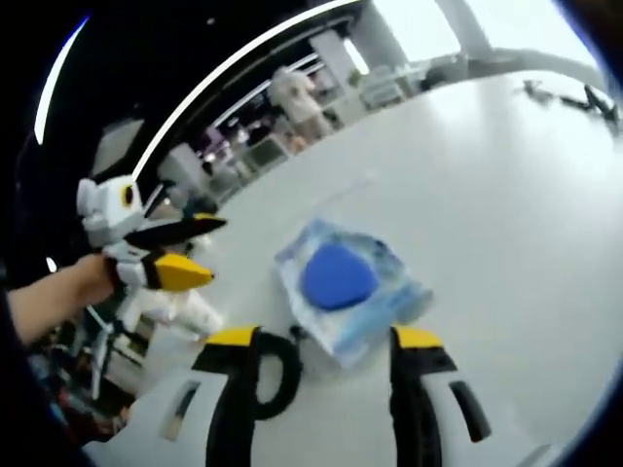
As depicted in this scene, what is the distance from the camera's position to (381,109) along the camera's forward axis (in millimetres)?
2442

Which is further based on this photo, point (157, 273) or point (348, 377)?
point (348, 377)

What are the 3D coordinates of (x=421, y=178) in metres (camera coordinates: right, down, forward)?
(0.161, -0.094, 0.294)

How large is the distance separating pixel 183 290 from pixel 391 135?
1.841ft

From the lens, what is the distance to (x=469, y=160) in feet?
0.845

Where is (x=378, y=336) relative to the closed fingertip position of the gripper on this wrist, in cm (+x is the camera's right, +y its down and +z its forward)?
(3.6, 2.6, 2.5)

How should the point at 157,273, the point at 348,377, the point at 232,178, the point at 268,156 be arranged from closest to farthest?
the point at 157,273
the point at 348,377
the point at 268,156
the point at 232,178

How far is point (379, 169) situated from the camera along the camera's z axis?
38.6 cm

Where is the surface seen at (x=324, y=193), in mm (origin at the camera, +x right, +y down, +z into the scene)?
(8, -95, 437)

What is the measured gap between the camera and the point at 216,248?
588 mm

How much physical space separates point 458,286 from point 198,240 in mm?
752

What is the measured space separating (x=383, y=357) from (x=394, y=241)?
137 mm

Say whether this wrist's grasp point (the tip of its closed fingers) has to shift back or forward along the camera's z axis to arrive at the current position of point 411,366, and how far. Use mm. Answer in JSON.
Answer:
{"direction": "back", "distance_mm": 66}

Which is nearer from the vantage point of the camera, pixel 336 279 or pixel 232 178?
pixel 336 279

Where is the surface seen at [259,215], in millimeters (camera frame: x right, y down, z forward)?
(-174, -62, 565)

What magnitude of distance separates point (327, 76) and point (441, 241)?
5.702 metres

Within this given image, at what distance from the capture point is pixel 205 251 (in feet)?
2.106

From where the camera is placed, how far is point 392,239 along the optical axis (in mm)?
243

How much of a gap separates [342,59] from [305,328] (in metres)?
5.672

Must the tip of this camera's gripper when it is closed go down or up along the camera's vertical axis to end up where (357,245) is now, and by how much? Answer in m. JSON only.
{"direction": "up", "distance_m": 0.045}

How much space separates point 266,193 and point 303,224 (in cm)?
36.7

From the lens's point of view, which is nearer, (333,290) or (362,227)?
(333,290)

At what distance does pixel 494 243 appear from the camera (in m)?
0.156

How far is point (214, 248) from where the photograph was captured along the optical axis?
601 millimetres

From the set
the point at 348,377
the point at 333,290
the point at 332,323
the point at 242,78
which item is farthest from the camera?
the point at 242,78

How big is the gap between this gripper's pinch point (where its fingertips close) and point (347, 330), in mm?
59

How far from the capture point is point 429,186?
0.271 meters
